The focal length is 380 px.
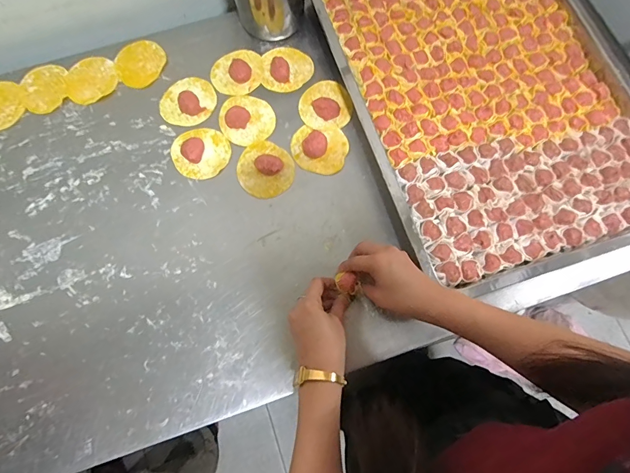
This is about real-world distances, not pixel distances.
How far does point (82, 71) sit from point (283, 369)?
0.548 m

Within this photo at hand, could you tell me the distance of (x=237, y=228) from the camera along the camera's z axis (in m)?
0.527

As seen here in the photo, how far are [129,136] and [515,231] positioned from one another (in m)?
0.563

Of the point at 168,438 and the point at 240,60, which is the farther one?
the point at 240,60

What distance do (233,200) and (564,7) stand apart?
57.8 centimetres

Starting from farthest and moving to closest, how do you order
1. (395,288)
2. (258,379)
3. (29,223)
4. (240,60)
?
(240,60), (29,223), (258,379), (395,288)

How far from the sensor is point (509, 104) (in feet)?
1.800

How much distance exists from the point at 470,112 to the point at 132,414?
59.8 cm

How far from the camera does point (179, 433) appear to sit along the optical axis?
451 millimetres

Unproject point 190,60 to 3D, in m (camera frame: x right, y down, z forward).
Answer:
(-0.199, -0.281, 0.603)

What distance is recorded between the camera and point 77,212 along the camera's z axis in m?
0.530

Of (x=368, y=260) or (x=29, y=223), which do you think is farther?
(x=29, y=223)

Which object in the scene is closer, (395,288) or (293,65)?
(395,288)

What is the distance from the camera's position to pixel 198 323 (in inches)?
19.38

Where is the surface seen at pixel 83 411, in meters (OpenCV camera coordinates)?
(-0.282, 0.214, 0.461)

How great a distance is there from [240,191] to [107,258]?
20.1 centimetres

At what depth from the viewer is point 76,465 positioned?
44.2 cm

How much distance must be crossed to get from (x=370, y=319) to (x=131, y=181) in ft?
1.274

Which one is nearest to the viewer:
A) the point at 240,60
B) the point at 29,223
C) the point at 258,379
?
the point at 258,379

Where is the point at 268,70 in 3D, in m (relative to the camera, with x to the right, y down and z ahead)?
(-0.073, -0.261, 0.597)

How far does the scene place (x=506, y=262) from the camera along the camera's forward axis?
0.488m

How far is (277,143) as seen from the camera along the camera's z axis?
0.564m

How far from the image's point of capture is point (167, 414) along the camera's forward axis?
0.459 meters
